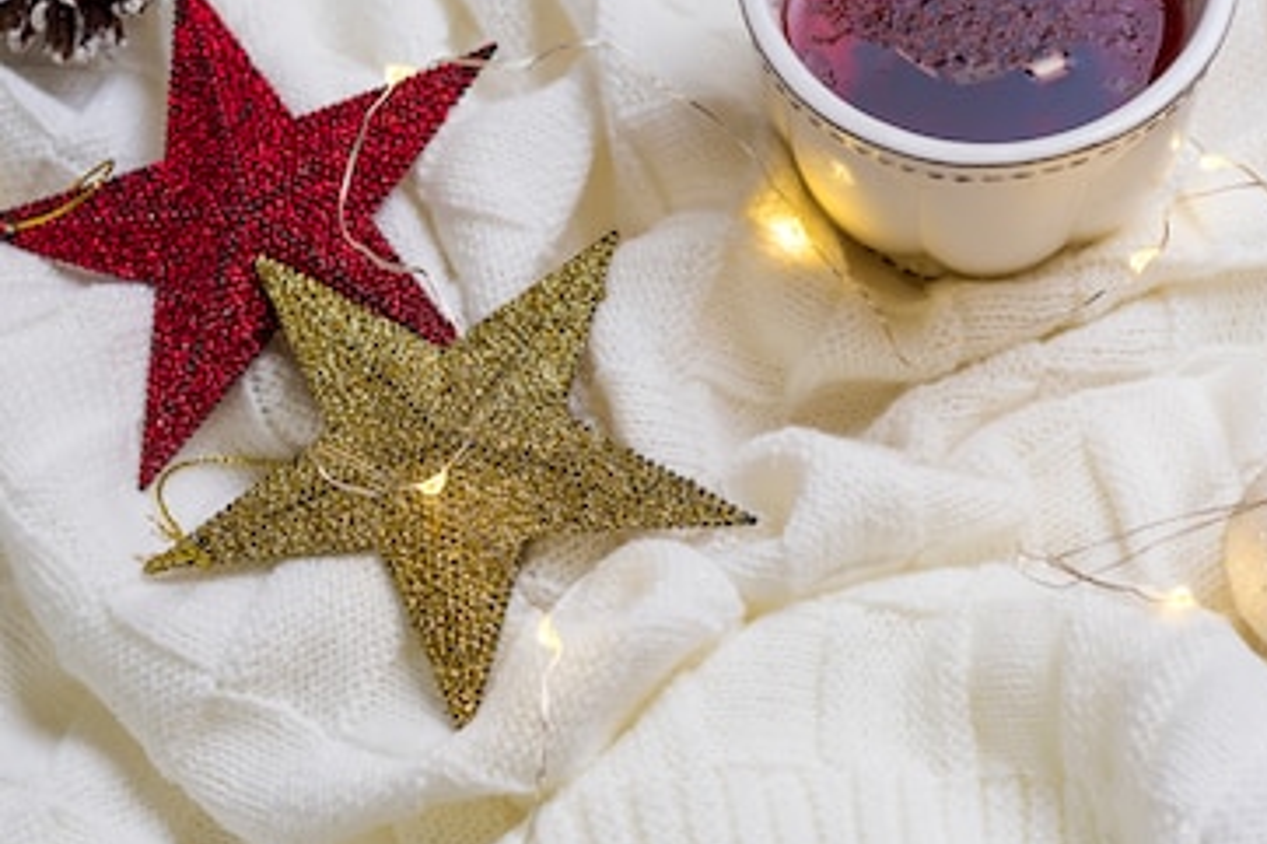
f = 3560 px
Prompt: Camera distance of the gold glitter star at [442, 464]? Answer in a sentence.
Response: The z-distance from the camera to the gold glitter star at [442, 464] is 721 millimetres.

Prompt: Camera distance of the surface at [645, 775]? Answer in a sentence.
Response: The z-distance from the camera to the surface at [645, 775] is 691 millimetres.

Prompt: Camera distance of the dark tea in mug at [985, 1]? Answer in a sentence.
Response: The z-distance from the camera to the dark tea in mug at [985, 1] is 717 millimetres.

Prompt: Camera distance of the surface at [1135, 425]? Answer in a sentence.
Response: The z-distance from the camera to the surface at [1135, 425] is 722 millimetres.

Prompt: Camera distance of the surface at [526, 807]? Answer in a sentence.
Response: The z-distance from the camera to the surface at [526, 807] is 705 millimetres.

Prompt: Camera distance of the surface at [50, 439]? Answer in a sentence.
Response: The z-distance from the camera to the surface at [50, 439] is 733 millimetres.

